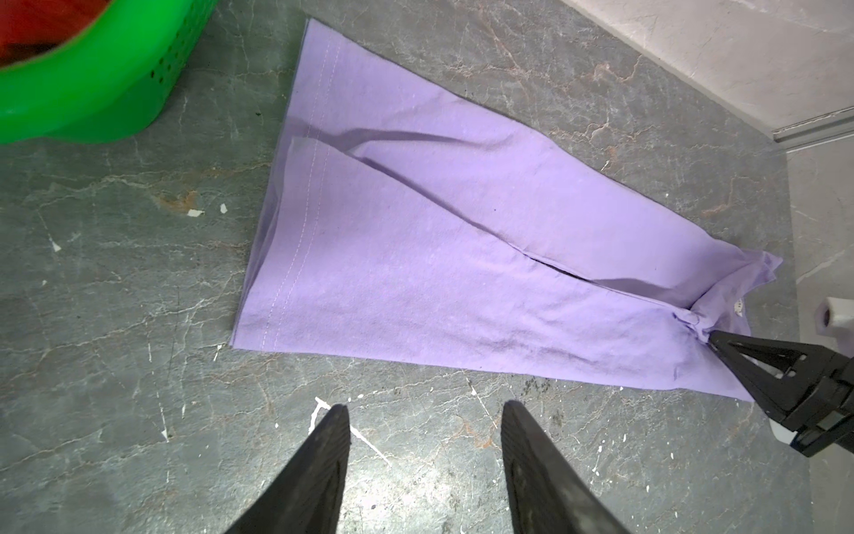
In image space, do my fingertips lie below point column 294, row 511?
no
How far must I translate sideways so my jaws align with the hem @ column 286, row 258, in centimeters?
8.7 cm to the left
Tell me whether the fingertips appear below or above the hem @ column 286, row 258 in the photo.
below
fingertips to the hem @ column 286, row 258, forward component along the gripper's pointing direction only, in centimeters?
10.7 cm
